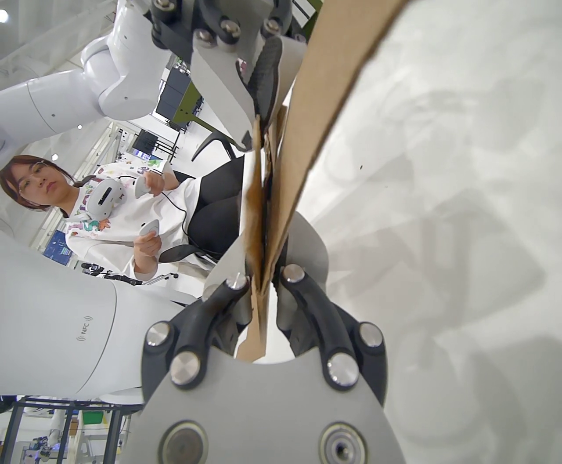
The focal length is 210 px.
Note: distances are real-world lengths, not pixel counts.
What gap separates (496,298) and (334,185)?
0.592ft

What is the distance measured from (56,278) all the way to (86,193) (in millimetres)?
535

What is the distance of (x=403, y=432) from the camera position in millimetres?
124

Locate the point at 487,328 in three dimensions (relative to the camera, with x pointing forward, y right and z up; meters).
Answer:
(0.113, 0.125, -0.067)

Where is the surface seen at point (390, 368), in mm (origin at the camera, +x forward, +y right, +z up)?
(146, 83, -113)

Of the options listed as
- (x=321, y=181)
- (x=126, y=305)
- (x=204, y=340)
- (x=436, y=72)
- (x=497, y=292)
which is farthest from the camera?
(x=126, y=305)

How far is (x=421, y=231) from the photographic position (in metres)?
0.163

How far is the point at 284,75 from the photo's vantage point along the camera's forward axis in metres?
0.089

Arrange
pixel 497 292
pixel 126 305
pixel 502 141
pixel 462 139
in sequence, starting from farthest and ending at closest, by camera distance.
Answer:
1. pixel 126 305
2. pixel 462 139
3. pixel 502 141
4. pixel 497 292

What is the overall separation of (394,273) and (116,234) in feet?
2.792

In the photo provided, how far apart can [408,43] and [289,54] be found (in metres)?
0.238

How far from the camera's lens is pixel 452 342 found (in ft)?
0.405

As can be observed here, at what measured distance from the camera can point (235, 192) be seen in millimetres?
716

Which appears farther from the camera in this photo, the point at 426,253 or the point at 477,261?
the point at 426,253

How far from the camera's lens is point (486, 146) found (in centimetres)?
14.2

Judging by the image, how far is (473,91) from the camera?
159mm

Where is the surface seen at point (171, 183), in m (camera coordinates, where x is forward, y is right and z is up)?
(0.814, -0.423, 0.134)

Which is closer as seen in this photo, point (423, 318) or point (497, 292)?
point (497, 292)

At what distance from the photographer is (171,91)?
3.052 meters

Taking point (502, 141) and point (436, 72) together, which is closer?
point (502, 141)

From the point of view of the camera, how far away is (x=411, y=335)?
0.471ft

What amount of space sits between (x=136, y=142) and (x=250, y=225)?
4799 mm

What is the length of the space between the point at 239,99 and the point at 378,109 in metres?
0.210
